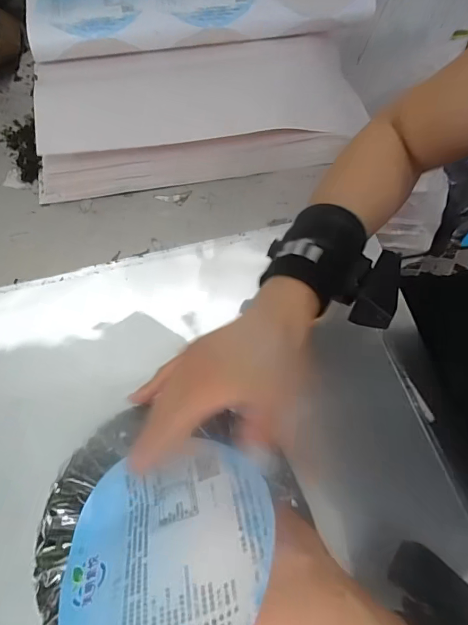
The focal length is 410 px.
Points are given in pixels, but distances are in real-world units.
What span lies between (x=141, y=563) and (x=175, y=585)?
3.0 centimetres

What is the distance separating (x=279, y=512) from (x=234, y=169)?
0.364 metres

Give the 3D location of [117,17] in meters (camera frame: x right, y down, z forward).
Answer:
(-0.156, -0.398, 0.476)

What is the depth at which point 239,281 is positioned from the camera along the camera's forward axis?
1.529ft

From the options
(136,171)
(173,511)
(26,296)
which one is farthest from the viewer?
(136,171)

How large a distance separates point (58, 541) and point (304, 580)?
0.176m

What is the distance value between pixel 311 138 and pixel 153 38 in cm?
26.3

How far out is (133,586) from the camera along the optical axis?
278mm

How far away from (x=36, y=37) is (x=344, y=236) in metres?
0.473

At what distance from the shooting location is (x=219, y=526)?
0.965 ft

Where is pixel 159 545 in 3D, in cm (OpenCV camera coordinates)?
(-5.3, 14.9, 29.6)

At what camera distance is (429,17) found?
0.832m

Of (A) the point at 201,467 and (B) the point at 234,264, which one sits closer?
(A) the point at 201,467

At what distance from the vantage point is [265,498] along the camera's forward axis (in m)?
0.296

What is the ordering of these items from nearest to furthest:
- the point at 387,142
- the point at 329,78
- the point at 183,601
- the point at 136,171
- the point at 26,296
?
1. the point at 183,601
2. the point at 387,142
3. the point at 26,296
4. the point at 136,171
5. the point at 329,78

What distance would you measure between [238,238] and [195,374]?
212 mm

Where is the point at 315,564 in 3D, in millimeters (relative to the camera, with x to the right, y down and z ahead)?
(48, 155, 302)

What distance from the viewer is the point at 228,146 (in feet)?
1.564

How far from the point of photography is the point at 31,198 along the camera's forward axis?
0.450 metres

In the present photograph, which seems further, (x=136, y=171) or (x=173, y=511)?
(x=136, y=171)

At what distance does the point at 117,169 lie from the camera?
45.4 cm

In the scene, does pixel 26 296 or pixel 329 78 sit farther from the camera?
pixel 329 78

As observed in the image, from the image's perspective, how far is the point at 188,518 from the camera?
30.5 centimetres
